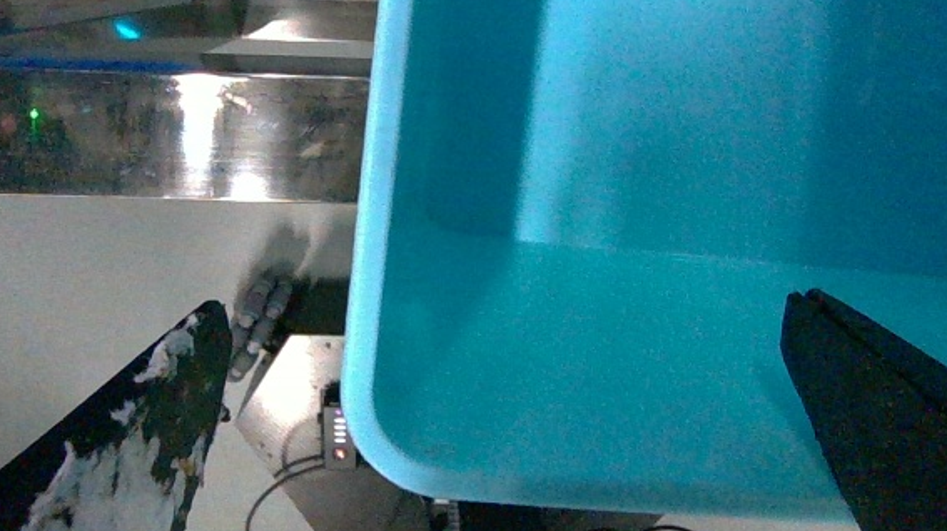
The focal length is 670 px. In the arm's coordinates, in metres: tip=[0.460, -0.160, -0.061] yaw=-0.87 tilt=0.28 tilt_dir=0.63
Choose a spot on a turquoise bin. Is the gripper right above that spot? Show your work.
Turquoise bin: pixel (672, 89)
Going straight down, the gripper lands at: (477, 162)
Gap right in the image ≈ 0.058 m
Gap up in the image ≈ 0.018 m
Image right, in the arm's axes = (cos(yaw), sin(yaw)) = (cos(-0.87), sin(-0.87)) = (0.645, -0.764)
Image up, in the arm's axes = (-sin(yaw), cos(yaw)) = (0.764, 0.645)
Move = gap right · image right + gap up · image up = 0.058 · (0.645, -0.764) + 0.018 · (0.764, 0.645) = (0.051, -0.033) m
Goal = tip + move = (0.460, -0.160) + (0.051, -0.033) = (0.511, -0.193) m
Distance to move = √(0.051² + (-0.033)²) = 0.061 m
Lined up (within 0.02 m)? 0.061 ≥ 0.02, so no
